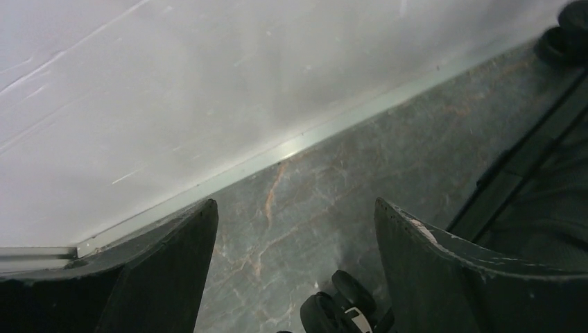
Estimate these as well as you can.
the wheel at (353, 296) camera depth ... 12 inches.
